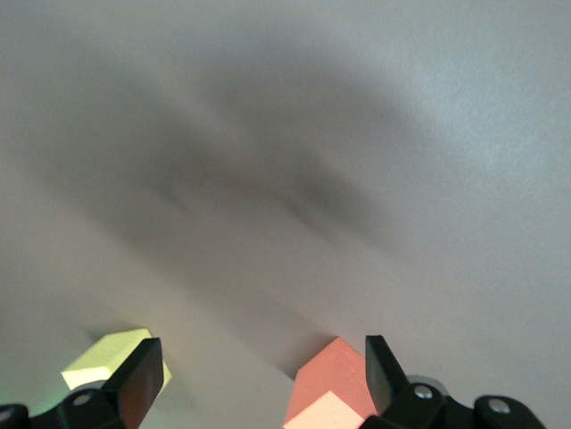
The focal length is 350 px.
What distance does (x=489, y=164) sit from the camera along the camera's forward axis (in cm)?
23.0

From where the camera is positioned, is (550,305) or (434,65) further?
(550,305)

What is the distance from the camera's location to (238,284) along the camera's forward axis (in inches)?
12.36

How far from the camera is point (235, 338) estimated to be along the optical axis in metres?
0.335

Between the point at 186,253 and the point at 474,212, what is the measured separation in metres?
0.240

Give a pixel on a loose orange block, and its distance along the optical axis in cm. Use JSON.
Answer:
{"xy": [343, 385], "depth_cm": 26.6}

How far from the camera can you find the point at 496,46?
8.22 inches

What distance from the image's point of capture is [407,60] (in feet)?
0.731

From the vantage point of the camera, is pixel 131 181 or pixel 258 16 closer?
pixel 258 16

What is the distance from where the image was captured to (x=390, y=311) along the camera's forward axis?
284mm

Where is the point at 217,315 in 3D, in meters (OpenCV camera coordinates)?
(-0.068, 0.095, 0.332)

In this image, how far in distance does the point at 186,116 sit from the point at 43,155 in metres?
0.158

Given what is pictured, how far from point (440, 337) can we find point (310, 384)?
0.114 meters

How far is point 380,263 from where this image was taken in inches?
10.73

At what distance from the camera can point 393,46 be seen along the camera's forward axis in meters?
0.223

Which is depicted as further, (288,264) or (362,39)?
(288,264)

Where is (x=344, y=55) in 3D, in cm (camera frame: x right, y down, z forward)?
(3.8, -10.8, 23.1)

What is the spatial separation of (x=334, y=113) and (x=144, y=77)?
0.501 feet
